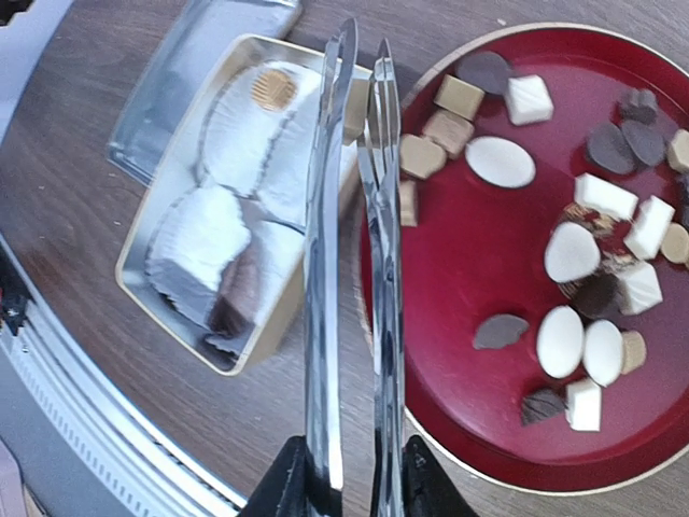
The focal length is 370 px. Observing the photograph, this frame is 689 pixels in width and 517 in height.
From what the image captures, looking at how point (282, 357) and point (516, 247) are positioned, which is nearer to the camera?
point (516, 247)

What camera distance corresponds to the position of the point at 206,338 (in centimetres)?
22.2

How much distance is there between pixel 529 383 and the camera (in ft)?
0.650

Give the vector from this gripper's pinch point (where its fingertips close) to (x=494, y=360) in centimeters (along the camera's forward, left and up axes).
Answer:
(11.2, -8.6, -0.9)

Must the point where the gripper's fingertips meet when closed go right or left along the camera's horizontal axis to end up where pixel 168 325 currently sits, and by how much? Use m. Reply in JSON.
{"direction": "left", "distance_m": 0.114}

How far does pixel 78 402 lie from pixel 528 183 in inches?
17.45

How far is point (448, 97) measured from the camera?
201 millimetres

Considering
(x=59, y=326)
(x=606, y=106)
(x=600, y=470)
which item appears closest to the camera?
(x=600, y=470)

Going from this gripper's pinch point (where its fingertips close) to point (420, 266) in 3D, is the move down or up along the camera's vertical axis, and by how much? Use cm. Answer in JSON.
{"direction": "up", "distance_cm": 4.8}

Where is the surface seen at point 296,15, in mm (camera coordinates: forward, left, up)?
(250, 43, 194)

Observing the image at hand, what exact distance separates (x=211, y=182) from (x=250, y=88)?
73 mm

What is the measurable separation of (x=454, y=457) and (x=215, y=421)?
17.5 centimetres

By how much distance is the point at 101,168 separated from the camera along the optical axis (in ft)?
0.949

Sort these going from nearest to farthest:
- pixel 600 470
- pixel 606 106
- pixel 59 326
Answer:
pixel 600 470, pixel 606 106, pixel 59 326

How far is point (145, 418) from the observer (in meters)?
0.263

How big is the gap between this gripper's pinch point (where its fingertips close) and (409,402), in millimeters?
111

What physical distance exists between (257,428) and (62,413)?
0.849 ft

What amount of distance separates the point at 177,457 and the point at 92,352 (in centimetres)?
13.0

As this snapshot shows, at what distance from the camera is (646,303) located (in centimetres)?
16.8

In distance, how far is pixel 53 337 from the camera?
0.297 meters

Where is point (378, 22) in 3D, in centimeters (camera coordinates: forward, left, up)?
(23.5, -2.1, 17.5)

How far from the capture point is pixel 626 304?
177 mm

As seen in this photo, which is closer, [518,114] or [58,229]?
[518,114]

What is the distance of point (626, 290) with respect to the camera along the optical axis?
17.4cm

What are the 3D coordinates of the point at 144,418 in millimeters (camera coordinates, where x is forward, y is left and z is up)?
(263, 179, -142)

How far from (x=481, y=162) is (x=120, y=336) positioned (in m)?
0.313
